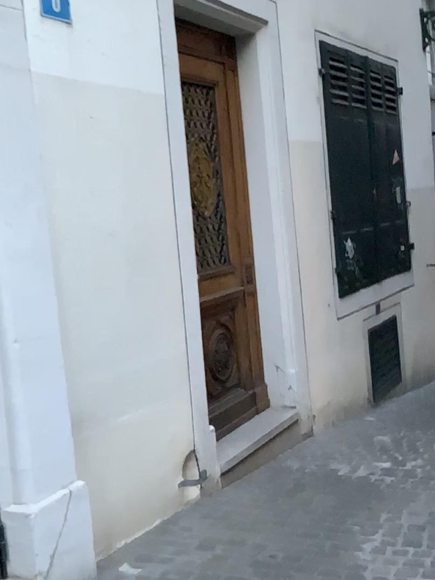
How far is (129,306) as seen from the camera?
401 centimetres

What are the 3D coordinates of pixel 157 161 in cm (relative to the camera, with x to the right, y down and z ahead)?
(-30, -64, 430)

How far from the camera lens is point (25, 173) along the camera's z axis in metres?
3.33

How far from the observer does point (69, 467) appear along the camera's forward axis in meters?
3.51

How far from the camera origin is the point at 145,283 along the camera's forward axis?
4.17 metres

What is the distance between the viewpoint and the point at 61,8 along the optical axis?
11.6 ft

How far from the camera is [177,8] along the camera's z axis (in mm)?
4637

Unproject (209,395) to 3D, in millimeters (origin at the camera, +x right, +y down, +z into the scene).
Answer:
(-40, 592, 4892)

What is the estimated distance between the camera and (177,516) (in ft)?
14.1

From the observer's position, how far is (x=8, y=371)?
325cm

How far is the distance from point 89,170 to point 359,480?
7.46 feet

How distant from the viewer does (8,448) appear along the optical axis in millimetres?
3270

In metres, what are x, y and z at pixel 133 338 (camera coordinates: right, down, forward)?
(-0.39, 0.23, 4.05)
